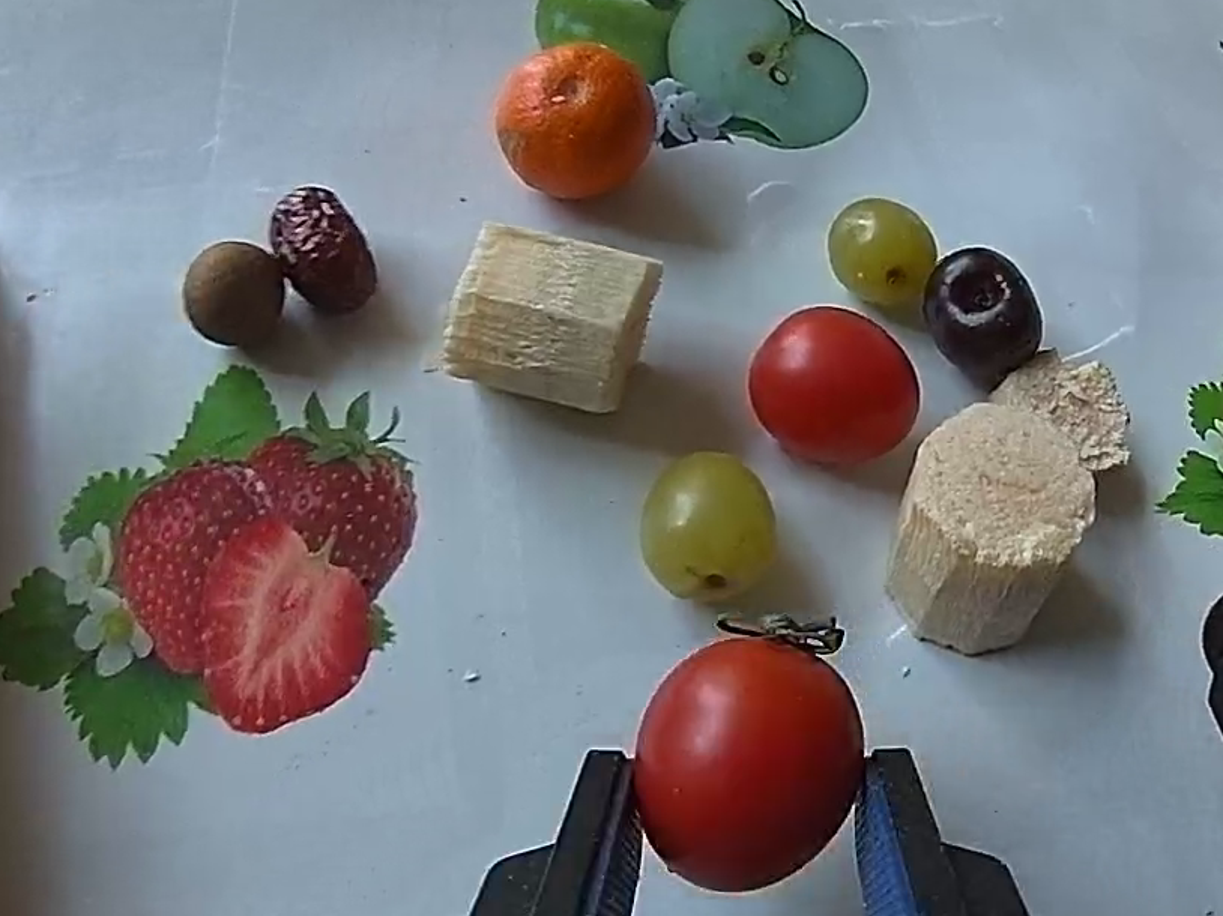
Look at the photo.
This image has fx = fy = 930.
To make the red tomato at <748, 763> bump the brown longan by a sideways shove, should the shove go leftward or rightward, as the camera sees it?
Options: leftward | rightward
leftward
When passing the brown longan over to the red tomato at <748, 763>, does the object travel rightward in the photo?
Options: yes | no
yes
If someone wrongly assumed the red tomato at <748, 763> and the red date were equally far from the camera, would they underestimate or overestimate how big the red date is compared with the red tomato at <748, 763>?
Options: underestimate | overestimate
underestimate
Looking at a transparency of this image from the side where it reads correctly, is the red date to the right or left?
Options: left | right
left
